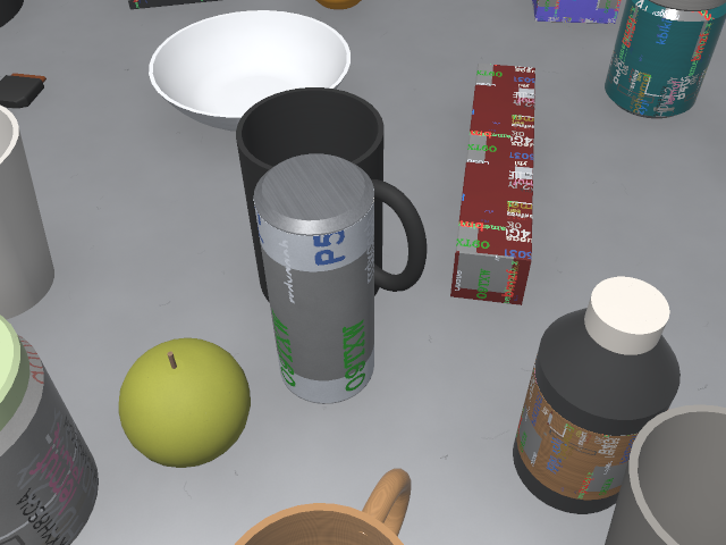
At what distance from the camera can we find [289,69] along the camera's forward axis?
24.61 inches

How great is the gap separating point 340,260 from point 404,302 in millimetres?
137

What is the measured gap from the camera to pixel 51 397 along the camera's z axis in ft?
1.032

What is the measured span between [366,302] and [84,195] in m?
0.269

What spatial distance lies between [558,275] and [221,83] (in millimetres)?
323

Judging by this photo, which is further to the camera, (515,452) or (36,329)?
(36,329)

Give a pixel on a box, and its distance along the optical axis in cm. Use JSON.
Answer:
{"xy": [497, 189], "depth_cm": 46.6}

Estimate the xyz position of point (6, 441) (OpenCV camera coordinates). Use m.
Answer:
(-0.137, 0.065, 0.287)

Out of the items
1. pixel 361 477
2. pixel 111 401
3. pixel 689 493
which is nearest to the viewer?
pixel 689 493

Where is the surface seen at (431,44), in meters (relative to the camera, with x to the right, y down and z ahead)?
(0.061, -0.203, 0.663)

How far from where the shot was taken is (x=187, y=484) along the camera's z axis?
37.4cm

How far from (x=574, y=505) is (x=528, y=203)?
0.183 meters

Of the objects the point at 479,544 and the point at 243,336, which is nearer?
the point at 479,544

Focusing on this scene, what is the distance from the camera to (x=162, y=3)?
0.715 m

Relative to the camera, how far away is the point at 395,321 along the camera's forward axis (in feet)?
1.459

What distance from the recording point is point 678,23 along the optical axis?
52.0cm

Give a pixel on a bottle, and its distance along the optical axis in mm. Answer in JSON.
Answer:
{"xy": [594, 395], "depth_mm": 300}

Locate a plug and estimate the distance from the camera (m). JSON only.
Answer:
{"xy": [19, 90], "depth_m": 0.603}

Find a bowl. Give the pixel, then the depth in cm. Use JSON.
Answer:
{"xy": [245, 63], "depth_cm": 63.0}

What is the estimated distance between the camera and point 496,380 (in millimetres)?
415

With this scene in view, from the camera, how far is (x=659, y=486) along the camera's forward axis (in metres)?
0.309
